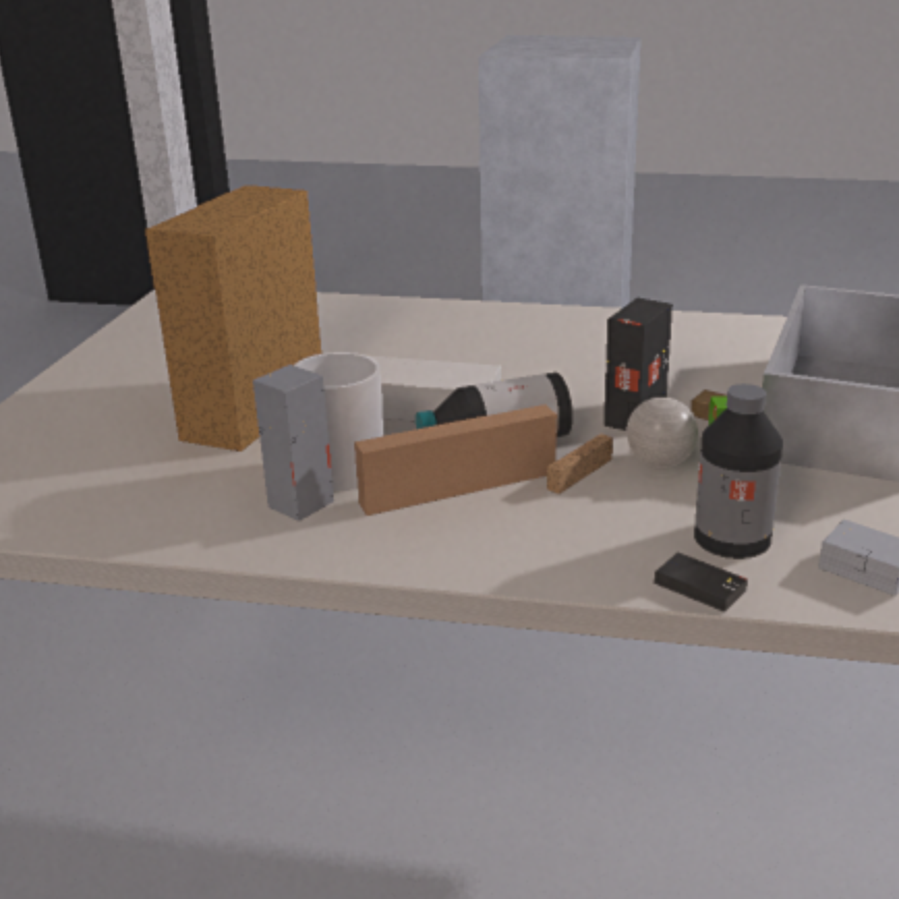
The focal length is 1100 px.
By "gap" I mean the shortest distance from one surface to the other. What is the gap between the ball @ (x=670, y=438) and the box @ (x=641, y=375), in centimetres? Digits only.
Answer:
3.0
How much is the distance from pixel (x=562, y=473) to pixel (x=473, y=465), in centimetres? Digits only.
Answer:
8.1
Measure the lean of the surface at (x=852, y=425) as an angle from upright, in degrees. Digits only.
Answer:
0
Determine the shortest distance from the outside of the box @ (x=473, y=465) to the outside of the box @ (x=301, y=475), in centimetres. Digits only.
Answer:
2.3
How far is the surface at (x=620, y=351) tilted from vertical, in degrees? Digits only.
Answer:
0
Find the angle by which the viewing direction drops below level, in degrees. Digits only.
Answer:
28
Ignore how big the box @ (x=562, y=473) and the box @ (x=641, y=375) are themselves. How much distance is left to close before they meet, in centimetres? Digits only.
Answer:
6.0
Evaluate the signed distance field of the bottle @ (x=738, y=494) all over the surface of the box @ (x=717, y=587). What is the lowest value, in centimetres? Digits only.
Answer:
3.2
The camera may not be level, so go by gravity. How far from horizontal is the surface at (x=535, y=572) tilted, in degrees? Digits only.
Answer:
0
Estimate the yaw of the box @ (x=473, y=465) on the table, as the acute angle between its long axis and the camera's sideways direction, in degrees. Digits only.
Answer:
21
